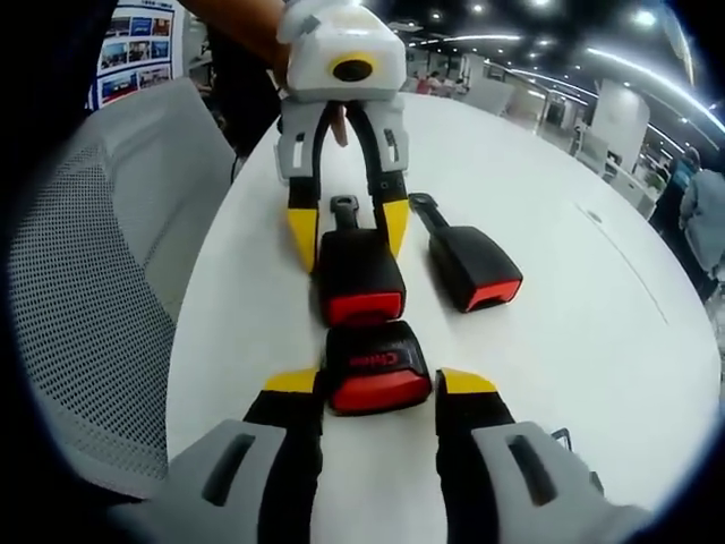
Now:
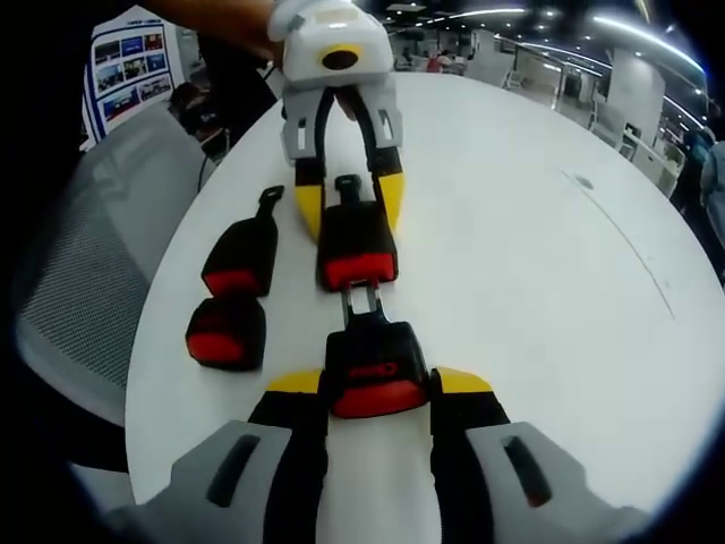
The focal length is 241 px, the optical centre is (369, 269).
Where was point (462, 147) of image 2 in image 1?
[499, 178]
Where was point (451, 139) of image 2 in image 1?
[487, 169]
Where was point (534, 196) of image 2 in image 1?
[564, 227]
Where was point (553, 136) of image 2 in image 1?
[557, 168]
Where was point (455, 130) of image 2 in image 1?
[485, 159]
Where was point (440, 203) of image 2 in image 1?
[507, 230]
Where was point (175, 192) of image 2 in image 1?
[194, 184]
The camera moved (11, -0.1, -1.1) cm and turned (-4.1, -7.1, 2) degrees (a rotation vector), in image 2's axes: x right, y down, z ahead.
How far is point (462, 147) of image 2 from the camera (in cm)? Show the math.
In image 1: (499, 178)
Lens distortion: too large to triangulate
Estimated depth ≈ 30.7 cm
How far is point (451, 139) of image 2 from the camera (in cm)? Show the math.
In image 1: (487, 169)
Lens distortion: too large to triangulate
Estimated depth ≈ 32.7 cm
